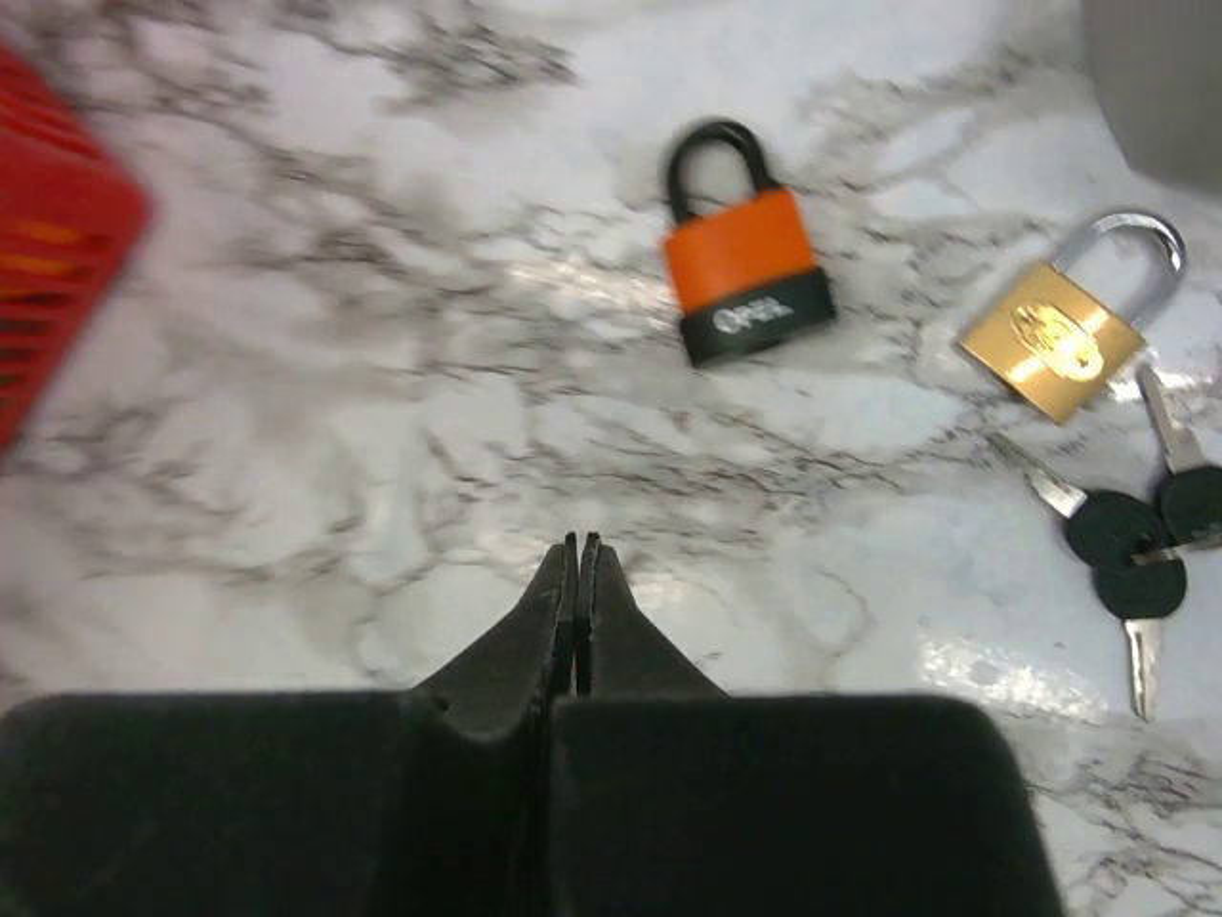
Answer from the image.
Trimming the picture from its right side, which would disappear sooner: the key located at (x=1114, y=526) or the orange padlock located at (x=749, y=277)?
the key

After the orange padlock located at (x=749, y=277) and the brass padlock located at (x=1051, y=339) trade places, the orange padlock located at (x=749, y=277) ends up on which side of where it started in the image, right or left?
right

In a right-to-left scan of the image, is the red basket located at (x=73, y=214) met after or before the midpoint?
after

